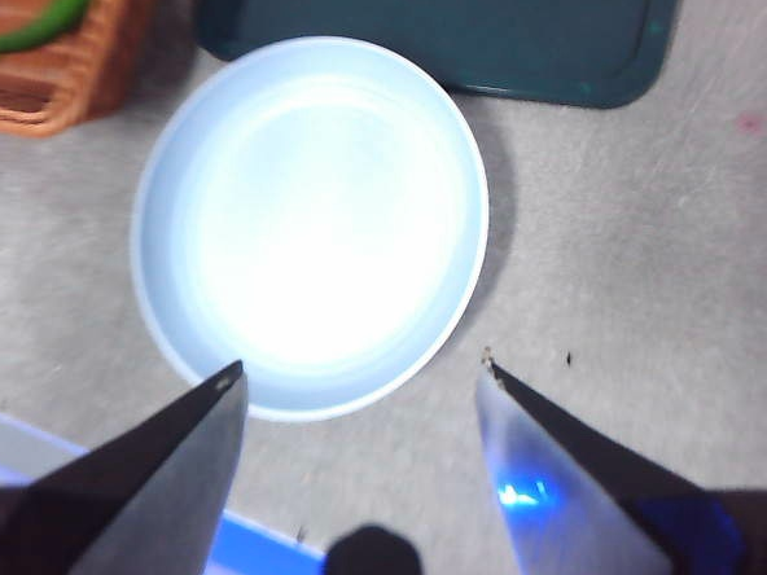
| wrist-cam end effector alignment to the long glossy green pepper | Left: 0.195m, up: 0.086m |
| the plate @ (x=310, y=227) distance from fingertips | 0.210m |
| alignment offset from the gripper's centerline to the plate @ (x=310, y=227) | Left: 0.030m, down: 0.027m |
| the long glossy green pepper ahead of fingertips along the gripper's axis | 0.310m |
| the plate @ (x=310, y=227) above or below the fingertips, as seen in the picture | Above |
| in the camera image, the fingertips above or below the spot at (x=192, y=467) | Above |
